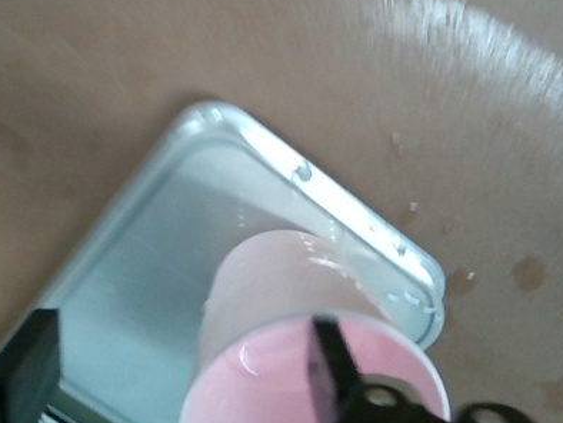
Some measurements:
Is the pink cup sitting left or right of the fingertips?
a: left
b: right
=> b
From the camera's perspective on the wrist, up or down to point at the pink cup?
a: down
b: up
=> a
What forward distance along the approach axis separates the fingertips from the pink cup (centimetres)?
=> 1.6cm
